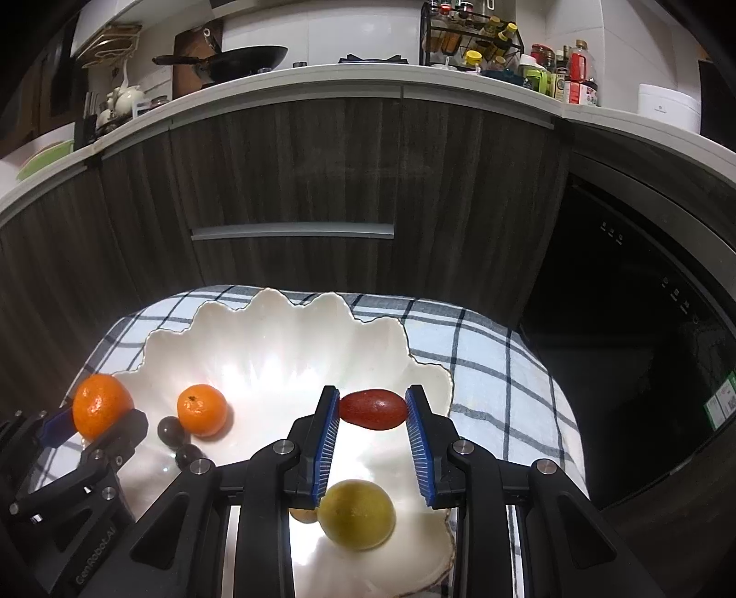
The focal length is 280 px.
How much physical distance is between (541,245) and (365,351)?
0.636 m

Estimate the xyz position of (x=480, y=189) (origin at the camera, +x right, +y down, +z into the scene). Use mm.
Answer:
(250, -296, 577)

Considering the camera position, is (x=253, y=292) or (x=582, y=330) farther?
(x=582, y=330)

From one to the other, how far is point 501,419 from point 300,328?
0.656 ft

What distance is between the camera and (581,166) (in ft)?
1.382

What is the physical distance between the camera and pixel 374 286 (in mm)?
778

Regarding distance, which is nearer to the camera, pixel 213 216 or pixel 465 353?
pixel 465 353

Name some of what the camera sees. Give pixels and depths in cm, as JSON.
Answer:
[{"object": "red fruit", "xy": [373, 409], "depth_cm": 10.9}]

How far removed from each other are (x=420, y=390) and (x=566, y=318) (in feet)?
1.980

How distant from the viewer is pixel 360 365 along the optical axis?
0.764 feet

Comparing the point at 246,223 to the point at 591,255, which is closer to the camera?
the point at 591,255

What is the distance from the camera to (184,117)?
0.454m

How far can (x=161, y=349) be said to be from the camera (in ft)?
0.682

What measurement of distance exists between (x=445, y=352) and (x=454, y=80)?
0.529 meters

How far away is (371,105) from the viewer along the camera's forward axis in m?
0.471

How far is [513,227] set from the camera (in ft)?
2.059

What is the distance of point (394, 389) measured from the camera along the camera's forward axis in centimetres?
21.1

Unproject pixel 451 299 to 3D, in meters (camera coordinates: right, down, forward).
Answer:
(0.226, -0.052, 0.793)
